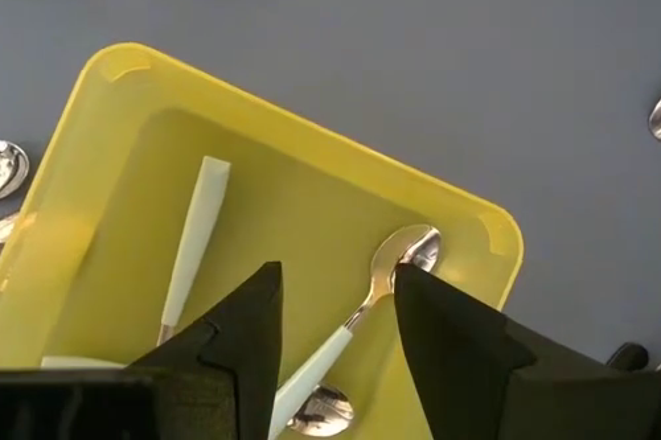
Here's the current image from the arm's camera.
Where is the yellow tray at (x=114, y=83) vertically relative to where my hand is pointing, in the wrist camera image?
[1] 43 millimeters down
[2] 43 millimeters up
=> 2
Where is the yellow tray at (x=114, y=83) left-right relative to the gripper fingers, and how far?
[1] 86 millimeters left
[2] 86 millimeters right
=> 1
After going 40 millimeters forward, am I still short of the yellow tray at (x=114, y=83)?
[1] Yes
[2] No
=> 1
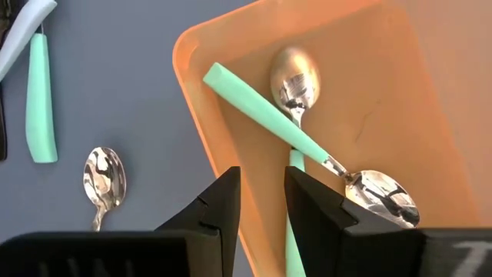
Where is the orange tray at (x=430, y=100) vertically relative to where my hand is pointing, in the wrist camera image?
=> 15 millimeters up
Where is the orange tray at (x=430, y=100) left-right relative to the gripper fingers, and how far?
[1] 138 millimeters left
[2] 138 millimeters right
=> 2
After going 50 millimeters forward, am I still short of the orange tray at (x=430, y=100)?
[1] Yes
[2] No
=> 1
